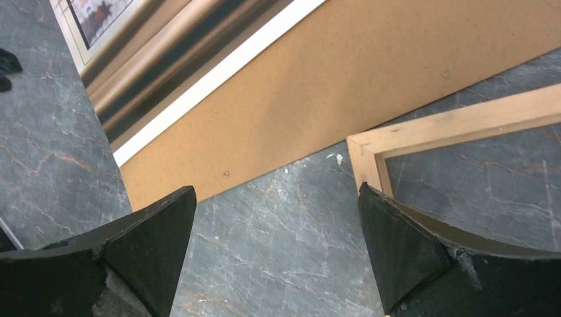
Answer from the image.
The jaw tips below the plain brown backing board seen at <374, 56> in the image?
yes
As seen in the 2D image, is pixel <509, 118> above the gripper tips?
yes
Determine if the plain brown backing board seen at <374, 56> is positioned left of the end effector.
no
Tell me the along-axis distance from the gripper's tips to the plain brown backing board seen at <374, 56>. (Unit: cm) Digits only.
9.1
